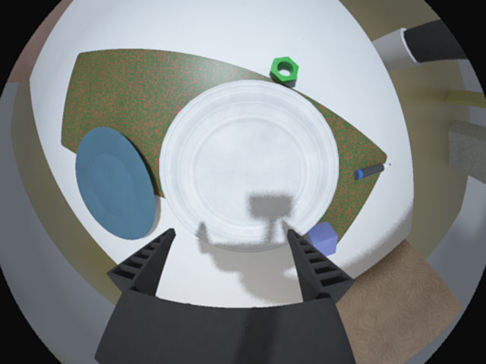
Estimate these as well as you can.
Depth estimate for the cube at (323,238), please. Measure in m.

The cube at (323,238) sits about 0.214 m away.

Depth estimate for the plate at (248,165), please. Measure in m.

The plate at (248,165) sits about 0.209 m away.

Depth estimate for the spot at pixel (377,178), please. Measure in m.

The spot at pixel (377,178) sits about 0.218 m away.

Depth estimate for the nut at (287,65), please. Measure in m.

The nut at (287,65) sits about 0.159 m away.

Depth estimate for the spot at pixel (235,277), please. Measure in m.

The spot at pixel (235,277) sits about 0.298 m away.

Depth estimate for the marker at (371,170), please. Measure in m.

The marker at (371,170) sits about 0.198 m away.

